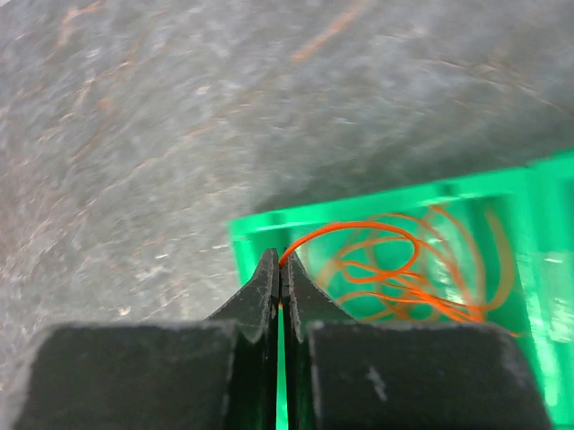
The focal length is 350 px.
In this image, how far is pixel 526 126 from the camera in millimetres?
220

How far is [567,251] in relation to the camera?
0.497ft

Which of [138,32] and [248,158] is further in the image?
[138,32]

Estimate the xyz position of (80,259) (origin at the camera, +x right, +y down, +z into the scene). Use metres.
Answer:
(-0.205, 0.044, 0.348)

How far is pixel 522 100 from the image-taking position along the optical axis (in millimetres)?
219

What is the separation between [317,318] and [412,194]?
0.111m

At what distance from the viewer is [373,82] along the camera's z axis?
24.7cm

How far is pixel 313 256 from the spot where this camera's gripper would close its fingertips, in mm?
122

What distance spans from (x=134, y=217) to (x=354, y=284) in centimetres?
20.7

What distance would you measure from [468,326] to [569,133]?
0.804 feet

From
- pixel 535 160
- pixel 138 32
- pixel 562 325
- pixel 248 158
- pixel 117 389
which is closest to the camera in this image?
pixel 117 389

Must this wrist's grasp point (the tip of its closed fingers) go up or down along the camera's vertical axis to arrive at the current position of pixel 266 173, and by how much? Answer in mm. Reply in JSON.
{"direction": "up", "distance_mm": 52}

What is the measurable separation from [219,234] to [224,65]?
137 millimetres

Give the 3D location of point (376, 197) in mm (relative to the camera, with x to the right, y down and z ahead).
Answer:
(46, -9, 176)

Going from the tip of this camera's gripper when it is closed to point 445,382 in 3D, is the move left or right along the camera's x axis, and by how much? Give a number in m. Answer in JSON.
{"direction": "right", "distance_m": 0.016}

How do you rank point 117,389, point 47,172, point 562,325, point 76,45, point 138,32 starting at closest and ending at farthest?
1. point 117,389
2. point 562,325
3. point 138,32
4. point 76,45
5. point 47,172

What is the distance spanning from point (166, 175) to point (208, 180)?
4.3 centimetres

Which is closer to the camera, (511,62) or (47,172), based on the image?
(511,62)

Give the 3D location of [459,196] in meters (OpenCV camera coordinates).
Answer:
(0.082, -0.009, 0.164)

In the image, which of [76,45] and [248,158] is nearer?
[248,158]

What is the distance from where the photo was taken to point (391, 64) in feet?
0.793

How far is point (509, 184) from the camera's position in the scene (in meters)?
0.156

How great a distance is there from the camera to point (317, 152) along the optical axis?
26.3 cm

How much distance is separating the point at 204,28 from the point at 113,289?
9.95 inches

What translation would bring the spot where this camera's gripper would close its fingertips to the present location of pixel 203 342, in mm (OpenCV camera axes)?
(-7, -4, -110)

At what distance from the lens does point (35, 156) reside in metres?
0.356

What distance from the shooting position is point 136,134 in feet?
1.031
